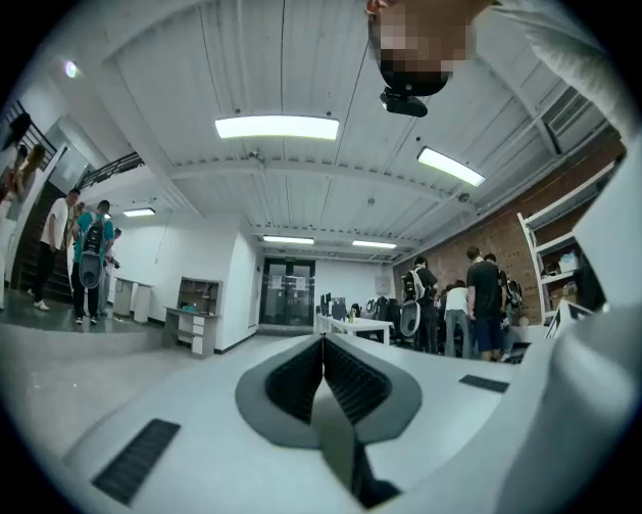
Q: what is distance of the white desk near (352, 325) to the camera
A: 1769 mm
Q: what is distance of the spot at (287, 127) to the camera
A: 1138 mm
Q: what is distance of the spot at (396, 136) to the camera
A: 1500 mm
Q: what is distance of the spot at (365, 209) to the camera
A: 3077 mm
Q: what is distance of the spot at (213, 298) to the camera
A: 2322 mm
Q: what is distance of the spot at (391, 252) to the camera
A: 4683 mm
